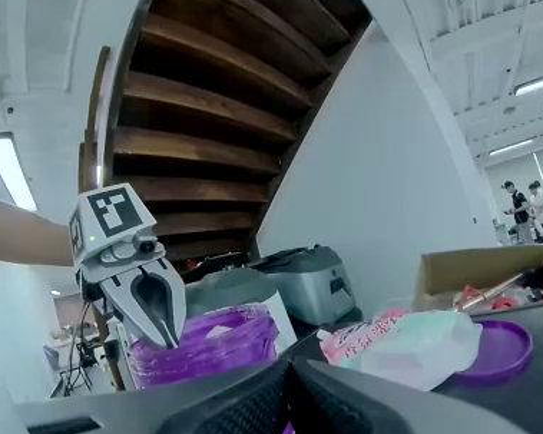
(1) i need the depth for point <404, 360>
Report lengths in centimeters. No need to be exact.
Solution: Roughly 19 cm.
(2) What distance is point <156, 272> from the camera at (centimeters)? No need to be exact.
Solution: Looks like 25 cm.
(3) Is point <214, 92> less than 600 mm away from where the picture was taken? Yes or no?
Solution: no
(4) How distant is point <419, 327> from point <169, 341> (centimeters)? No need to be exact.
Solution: Just about 30 cm.
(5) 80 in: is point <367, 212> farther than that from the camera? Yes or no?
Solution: no
